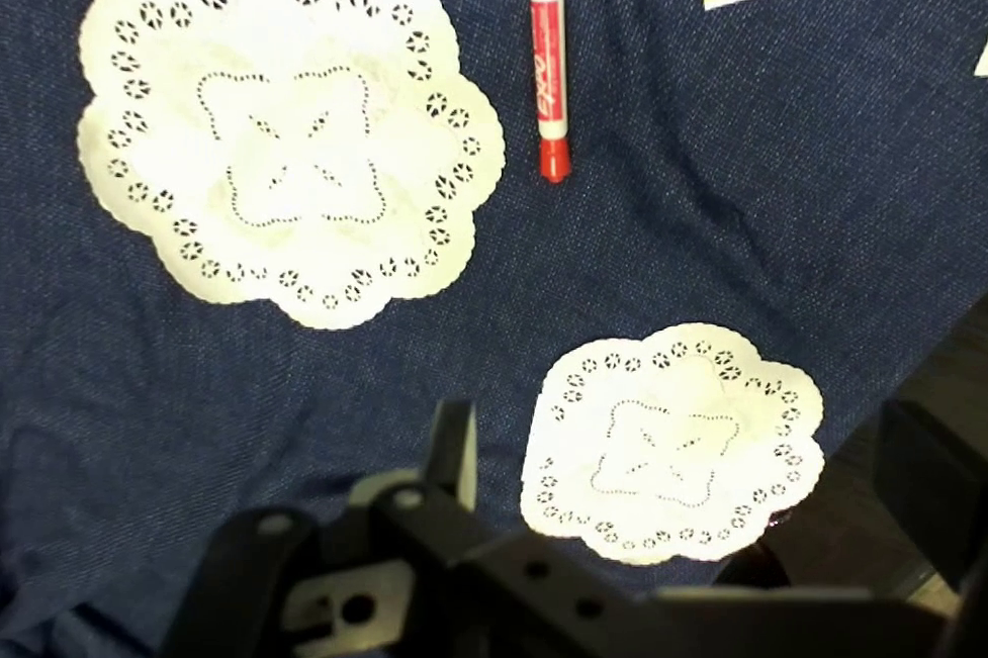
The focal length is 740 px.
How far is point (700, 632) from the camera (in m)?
0.087
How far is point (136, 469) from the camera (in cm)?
60.0
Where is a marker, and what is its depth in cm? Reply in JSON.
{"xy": [551, 132], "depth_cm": 43.1}
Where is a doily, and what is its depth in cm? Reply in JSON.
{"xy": [290, 137], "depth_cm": 44.4}
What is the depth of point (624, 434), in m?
0.565
